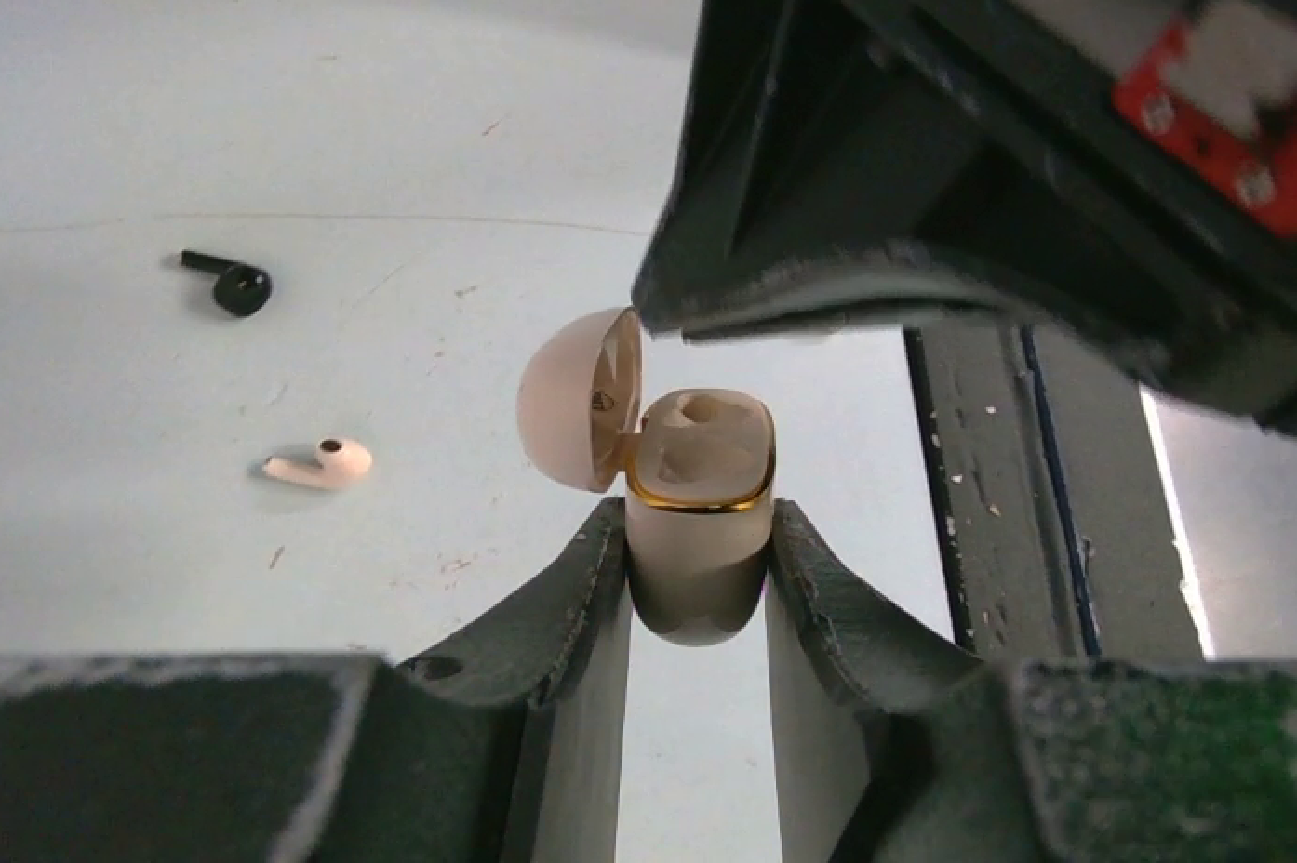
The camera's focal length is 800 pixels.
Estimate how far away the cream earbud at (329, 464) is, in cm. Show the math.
Real span: about 3.3 cm
Opposite edges: (265, 464), (371, 464)
Span in the image = 371 - 265 = 106 px
Depth = focal length * real span / span in the image = 800 * 3.3 / 106 = 24.9 cm
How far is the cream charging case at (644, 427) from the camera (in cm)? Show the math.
Real span: about 5.0 cm
Opposite edges: (572, 324), (759, 593)
Span in the image = sqrt((759 - 572)^2 + (593 - 324)^2) = 328 px
Depth = focal length * real span / span in the image = 800 * 5.0 / 328 = 12.2 cm
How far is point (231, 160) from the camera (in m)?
0.279
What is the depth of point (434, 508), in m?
0.269
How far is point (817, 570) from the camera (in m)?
0.109
